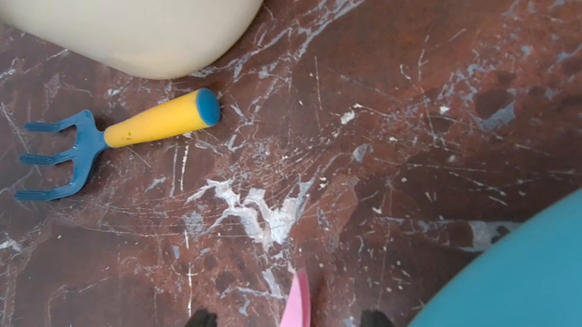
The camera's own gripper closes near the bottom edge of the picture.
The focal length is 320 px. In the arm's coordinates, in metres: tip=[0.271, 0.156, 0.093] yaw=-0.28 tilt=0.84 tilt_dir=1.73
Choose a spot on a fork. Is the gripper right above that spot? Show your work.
Fork: pixel (190, 112)
Going straight down, the gripper lands at: (360, 285)
Error right in the image ≈ -0.104 m
Error up in the image ≈ 0.098 m
Image right, in the arm's axes = (cos(yaw), sin(yaw)) = (cos(-0.28), sin(-0.28)) = (0.961, -0.276)
Image up, in the arm's axes = (-sin(yaw), cos(yaw)) = (0.276, 0.961)
Move = error right * image right + error up * image up = -0.104 * (0.961, -0.276) + 0.098 * (0.276, 0.961) = (-0.073, 0.123) m
Goal = tip + move = (0.271, 0.156) + (-0.073, 0.123) = (0.198, 0.279) m
Length of the move = sqrt((-0.073)^2 + 0.123^2) = 0.143 m
Lined up (within 0.02 m)? 0.143 >= 0.02, so no
